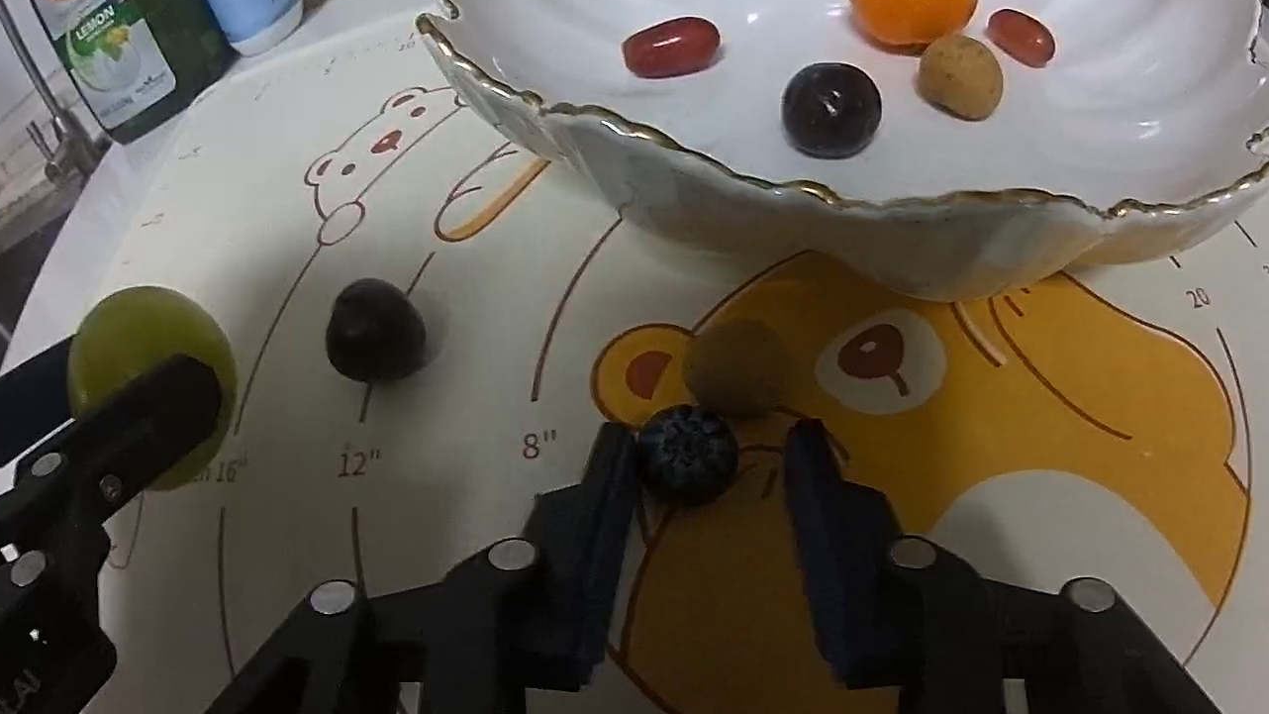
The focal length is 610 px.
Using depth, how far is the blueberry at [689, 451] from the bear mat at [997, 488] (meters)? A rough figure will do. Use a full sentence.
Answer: In the real scene, the blueberry and the bear mat are separated by 0.07 metres, point to point.
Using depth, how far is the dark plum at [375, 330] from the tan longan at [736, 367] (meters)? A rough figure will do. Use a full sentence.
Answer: In the real scene, the dark plum and the tan longan are separated by 0.09 metres, point to point.
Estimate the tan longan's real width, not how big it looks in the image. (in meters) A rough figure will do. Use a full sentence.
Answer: For the tan longan, the width is 0.02 metres.
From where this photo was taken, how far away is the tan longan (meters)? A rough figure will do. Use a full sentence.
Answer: The camera sees the tan longan at a depth of 0.13 metres.
